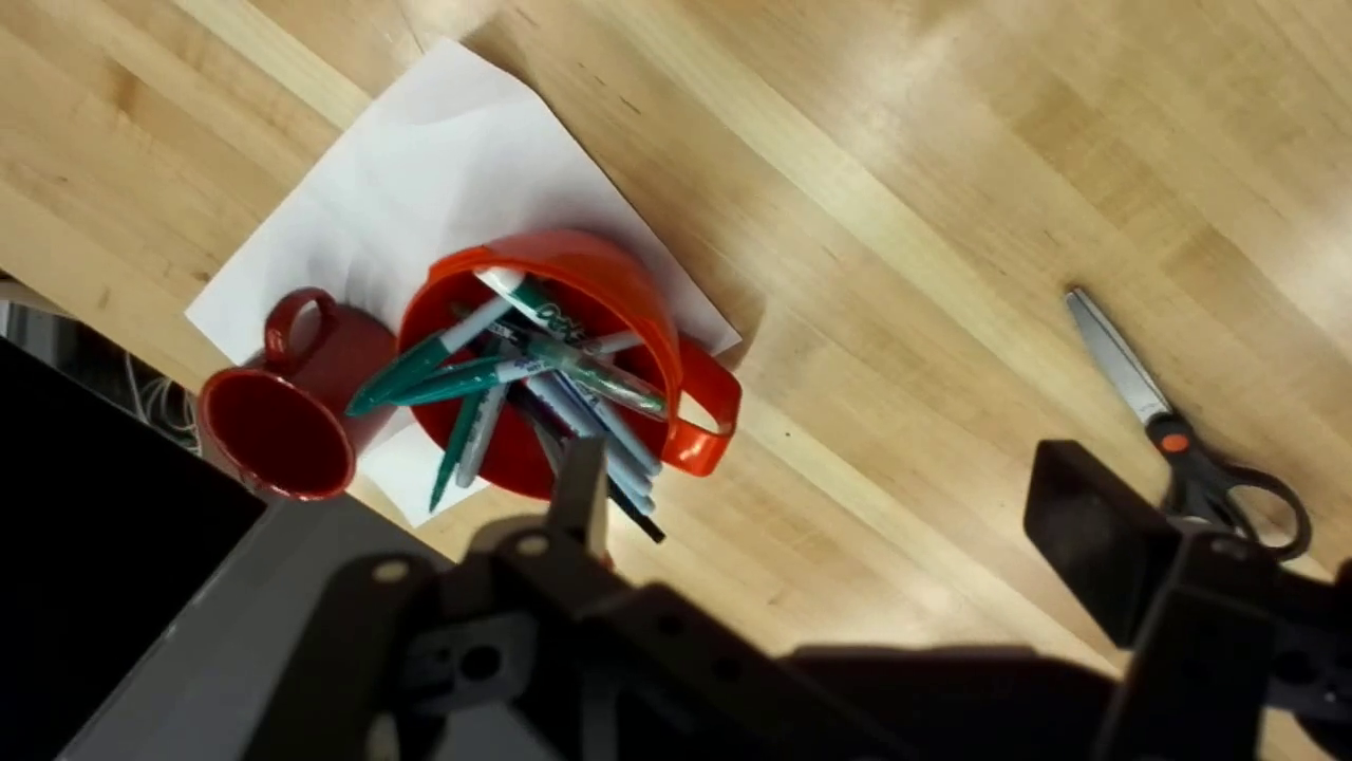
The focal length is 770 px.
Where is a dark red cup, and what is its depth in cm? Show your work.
Location: (283, 440)
Endpoints: (246, 484), (354, 307)
Size in pixels = sqrt((354 - 246)**2 + (484 - 307)**2) = 207 px
True size ~ 12.1 cm
Distance from the camera = focal length * true size / size in pixels = 770 * 12.1 / 207 = 45.0 cm
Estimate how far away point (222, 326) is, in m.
0.493
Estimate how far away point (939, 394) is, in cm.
41.3
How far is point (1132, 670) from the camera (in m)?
0.084
